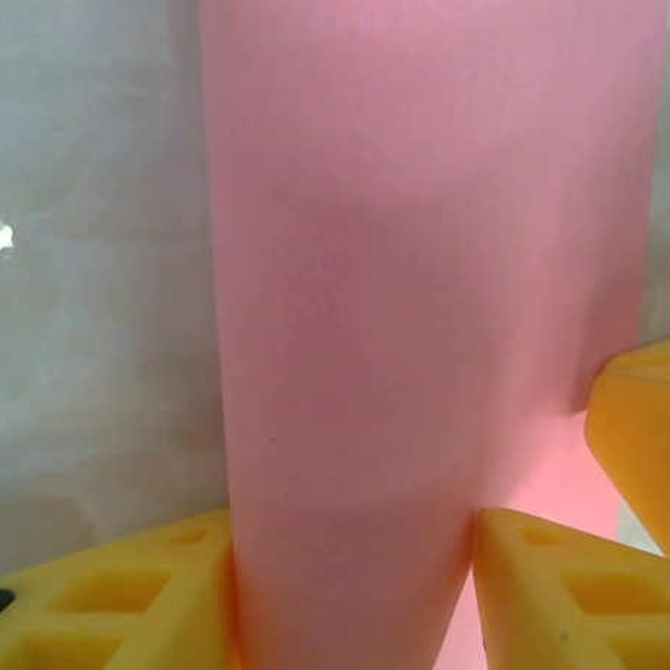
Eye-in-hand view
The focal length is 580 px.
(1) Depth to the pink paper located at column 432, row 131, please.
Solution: About 2.8 in
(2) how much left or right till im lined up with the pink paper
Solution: Right by 0.3 in
